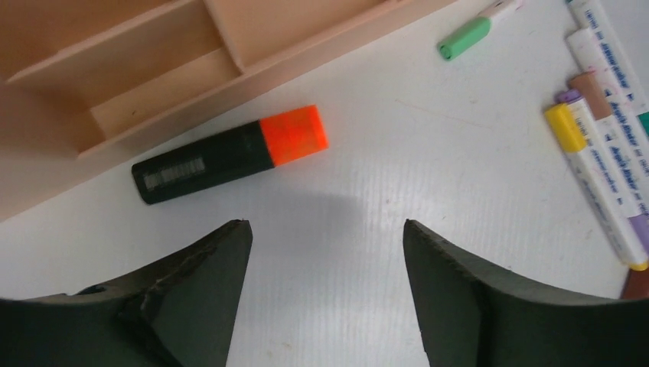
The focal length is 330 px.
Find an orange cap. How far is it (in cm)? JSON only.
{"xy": [291, 130], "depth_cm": 17.9}
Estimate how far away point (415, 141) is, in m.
0.203
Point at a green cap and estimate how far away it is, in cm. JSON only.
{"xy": [467, 36], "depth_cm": 19.4}
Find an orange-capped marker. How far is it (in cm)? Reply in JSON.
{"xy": [273, 141], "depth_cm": 17.8}
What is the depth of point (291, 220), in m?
0.196
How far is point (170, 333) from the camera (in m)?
0.079
